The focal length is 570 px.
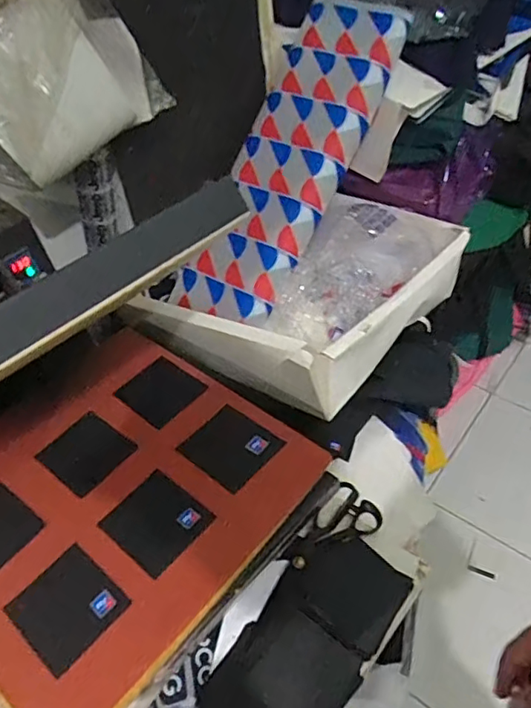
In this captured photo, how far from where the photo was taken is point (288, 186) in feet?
2.943

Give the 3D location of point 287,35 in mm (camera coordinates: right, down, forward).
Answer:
(38, -541, 955)

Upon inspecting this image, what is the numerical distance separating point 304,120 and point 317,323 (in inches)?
12.57

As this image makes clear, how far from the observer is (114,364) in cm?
78.6

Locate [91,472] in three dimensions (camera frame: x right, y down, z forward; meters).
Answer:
(-0.203, 0.139, 0.664)

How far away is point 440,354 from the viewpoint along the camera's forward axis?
105.5cm

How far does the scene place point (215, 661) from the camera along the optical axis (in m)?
0.647

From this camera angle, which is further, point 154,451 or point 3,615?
point 154,451

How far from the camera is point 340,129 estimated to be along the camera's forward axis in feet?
2.862

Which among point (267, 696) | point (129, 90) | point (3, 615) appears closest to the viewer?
point (3, 615)

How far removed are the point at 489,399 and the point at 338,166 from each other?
3.100 ft

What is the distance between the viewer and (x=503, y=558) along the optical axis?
1299mm

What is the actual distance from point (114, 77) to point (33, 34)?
109 mm

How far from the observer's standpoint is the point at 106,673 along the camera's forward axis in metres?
0.524

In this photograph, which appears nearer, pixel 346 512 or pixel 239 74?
pixel 346 512

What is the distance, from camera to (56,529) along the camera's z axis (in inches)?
24.32

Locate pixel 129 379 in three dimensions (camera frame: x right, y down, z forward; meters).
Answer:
(-0.183, 0.034, 0.764)

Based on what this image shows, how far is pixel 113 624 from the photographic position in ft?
1.802

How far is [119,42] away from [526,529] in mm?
1311

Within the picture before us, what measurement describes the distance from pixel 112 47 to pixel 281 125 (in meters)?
0.294

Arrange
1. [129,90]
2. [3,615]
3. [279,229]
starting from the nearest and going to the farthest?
[3,615] < [129,90] < [279,229]

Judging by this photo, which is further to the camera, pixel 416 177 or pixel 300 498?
pixel 416 177

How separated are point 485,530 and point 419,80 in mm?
998
